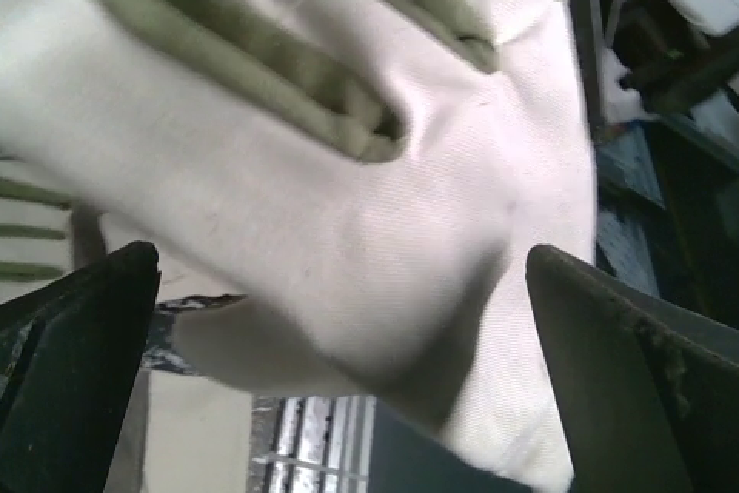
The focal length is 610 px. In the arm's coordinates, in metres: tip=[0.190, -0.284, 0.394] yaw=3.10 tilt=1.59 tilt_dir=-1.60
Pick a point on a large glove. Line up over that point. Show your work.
Large glove: at (361, 148)
Going straight down, the gripper lands at: (340, 256)
Gap right in the picture ≈ -0.016 m, ignoring height (the point only appears right of the landing spot because of the viewpoint)
Gap up in the picture ≈ -0.001 m
Picture right, in the arm's axes = (cos(yaw), sin(yaw)) = (cos(3.10), sin(3.10)) = (-0.999, 0.042)
Picture up, in the arm's axes = (-sin(yaw), cos(yaw)) = (-0.042, -0.999)
Move = gap right · picture right + gap up · picture up = -0.016 · (-0.999, 0.042) + (-0.001) · (-0.042, -0.999) = (0.016, 0.000) m
Goal = tip + move = (0.190, -0.284) + (0.016, 0.000) = (0.206, -0.284) m
Distance to move = √(0.016² + 0.000²) = 0.016 m
Lined up before moving (within 0.02 m)? 0.016 < 0.02, so yes
